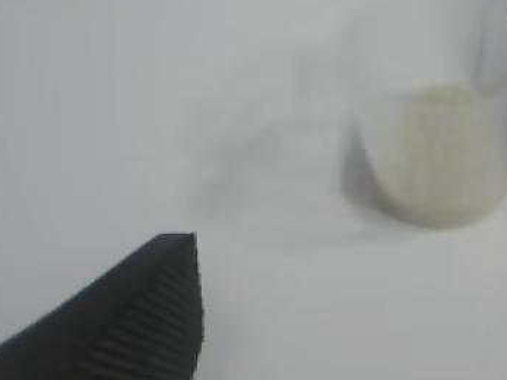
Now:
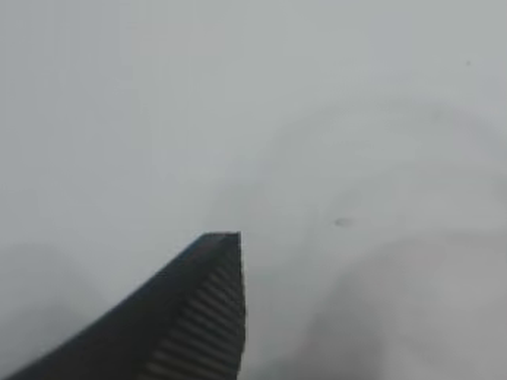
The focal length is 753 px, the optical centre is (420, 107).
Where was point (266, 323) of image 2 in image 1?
[201, 167]
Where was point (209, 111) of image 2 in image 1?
[179, 65]
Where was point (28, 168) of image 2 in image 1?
[83, 103]
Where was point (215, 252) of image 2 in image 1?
on the gripper
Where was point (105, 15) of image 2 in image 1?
[125, 17]
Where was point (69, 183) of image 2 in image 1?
[103, 108]
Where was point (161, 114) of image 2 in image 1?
[153, 69]
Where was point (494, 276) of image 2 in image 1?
[327, 137]
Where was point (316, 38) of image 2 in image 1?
[245, 17]
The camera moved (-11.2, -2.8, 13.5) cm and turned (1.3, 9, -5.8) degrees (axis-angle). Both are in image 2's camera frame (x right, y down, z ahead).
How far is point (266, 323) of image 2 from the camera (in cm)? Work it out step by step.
In image 1: (201, 167)
Lens distortion: small
Corrected for the turn = (201, 167) rotated by (-1.3, -9, 5.8) degrees = (59, 158)
Disparity in x = 59 - 266 = -207 px
Pixels from centre = 59 - 420 = -361 px
Depth = (focal length * move right - pixels from centre * move ahead) / disparity = (753 * (-11.2) - (-361) * 13.5) / (-207) = (-8433.6 - (-4873.5)) / (-207) = -3560.1 / (-207) = 17.2 cm
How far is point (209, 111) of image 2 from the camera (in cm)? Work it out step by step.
In image 1: (179, 65)
Lens distortion: small
Corrected for the turn = (179, 65) rotated by (-1.3, -9, 5.8) degrees = (46, 48)
Disparity in x = 46 - 209 = -163 px
Pixels from centre = 46 - 420 = -374 px
Depth = (focal length * move right - pixels from centre * move ahead) / disparity = (753 * (-11.2) - (-374) * 13.5) / (-163) = (-8433.6 - (-5049)) / (-163) = -3384.6 / (-163) = 20.8 cm
